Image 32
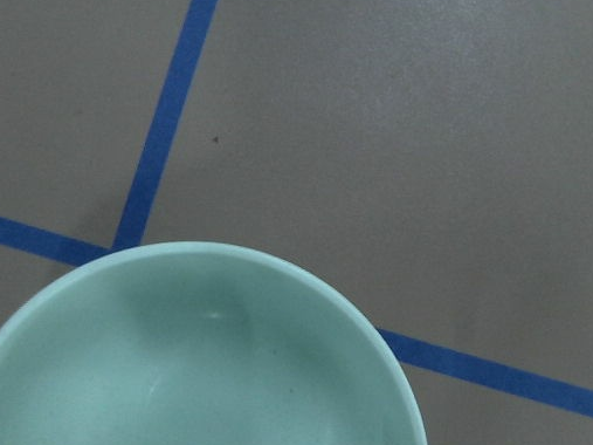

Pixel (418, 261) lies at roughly 0.208 meters from the camera.
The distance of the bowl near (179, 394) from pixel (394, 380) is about 0.083 meters.
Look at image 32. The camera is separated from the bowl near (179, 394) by 0.196 meters.
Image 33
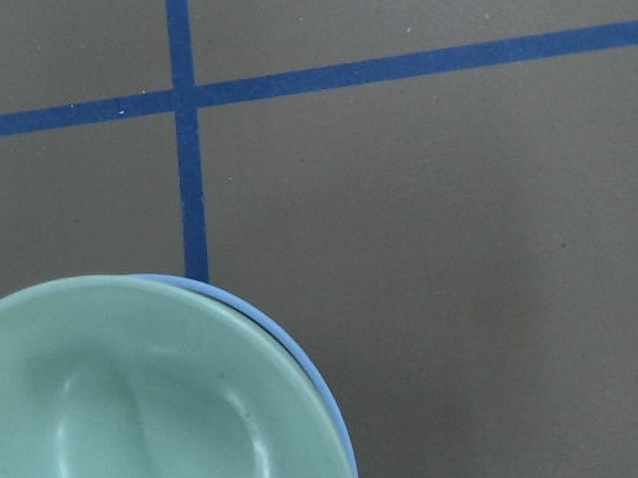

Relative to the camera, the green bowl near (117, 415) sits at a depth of 0.198 meters.
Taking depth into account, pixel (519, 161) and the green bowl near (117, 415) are 0.178 meters apart.
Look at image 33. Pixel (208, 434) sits 0.200 meters from the camera.
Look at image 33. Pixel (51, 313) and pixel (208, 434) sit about 0.068 meters from each other.
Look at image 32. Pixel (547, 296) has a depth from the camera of 0.207 meters.
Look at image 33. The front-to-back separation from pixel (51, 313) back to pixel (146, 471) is 0.027 meters.
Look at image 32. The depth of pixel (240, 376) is 0.198 meters.
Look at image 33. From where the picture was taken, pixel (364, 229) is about 0.233 meters away.
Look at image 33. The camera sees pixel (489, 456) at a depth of 0.222 meters.
